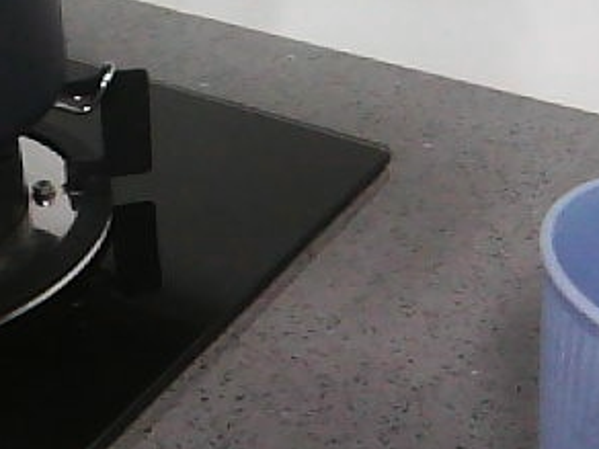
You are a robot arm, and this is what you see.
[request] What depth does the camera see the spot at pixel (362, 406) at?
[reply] ~34.8 cm
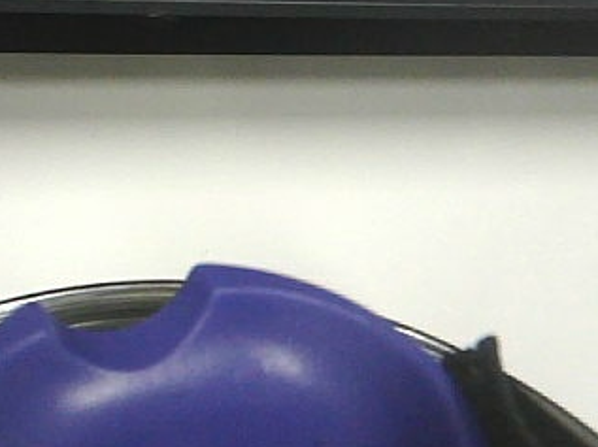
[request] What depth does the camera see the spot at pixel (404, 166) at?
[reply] ~48.4 cm
